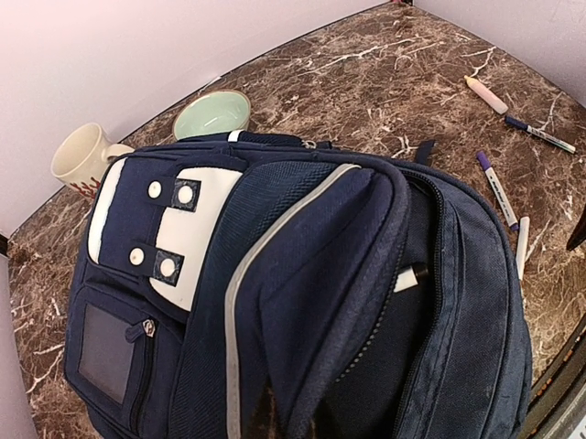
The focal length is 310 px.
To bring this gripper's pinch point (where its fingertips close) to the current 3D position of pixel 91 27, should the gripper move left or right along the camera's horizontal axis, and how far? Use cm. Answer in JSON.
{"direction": "left", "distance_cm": 32.8}

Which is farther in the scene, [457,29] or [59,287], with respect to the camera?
[457,29]

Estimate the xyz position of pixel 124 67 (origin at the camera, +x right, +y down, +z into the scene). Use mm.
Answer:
(-294, -281, 478)

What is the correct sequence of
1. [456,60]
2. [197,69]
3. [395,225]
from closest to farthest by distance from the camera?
1. [395,225]
2. [456,60]
3. [197,69]

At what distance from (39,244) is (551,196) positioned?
2.805 feet

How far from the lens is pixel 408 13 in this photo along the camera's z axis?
602 mm

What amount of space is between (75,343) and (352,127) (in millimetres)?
453

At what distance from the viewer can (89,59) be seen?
1.404ft

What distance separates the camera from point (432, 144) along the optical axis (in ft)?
1.325

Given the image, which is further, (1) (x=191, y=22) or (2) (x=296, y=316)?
(1) (x=191, y=22)

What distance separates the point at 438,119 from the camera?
42.5cm

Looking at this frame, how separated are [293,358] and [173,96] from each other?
0.617 metres

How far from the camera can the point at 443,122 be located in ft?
1.381

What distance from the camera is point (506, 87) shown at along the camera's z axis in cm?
43.6

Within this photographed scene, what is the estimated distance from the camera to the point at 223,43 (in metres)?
0.556

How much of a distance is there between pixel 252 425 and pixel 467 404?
0.394 ft

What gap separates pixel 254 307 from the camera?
0.402 feet

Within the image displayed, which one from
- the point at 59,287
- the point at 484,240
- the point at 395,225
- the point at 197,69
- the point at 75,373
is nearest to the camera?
the point at 395,225

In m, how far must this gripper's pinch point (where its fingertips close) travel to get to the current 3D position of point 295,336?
0.018

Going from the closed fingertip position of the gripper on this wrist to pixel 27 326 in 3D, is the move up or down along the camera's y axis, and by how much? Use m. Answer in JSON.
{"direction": "down", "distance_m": 0.128}

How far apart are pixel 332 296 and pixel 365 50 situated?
591 millimetres

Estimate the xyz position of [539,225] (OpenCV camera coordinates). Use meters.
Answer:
(0.330, 0.006, 0.314)

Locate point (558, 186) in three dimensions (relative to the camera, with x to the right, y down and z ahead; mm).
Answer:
(395, -49, 331)

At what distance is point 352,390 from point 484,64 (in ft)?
2.036

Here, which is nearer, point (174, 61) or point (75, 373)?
point (75, 373)

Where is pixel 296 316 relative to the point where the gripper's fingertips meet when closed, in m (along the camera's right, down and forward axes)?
(0.001, -0.022, 0.008)

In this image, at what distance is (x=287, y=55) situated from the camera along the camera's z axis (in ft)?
1.893
